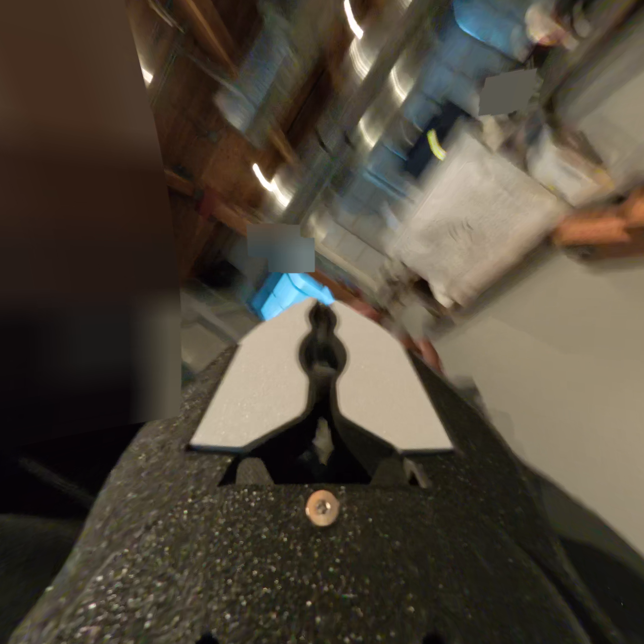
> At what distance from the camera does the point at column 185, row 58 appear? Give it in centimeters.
Around 246.8 cm.
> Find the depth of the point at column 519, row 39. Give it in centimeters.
Its depth is about 377.2 cm.
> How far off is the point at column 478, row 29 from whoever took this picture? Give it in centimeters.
Depth: 476.5 cm.
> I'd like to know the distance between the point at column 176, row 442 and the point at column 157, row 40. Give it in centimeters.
Around 332.8 cm, point to point.
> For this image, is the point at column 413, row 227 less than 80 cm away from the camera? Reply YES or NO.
YES
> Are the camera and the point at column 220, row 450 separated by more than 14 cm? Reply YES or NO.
NO
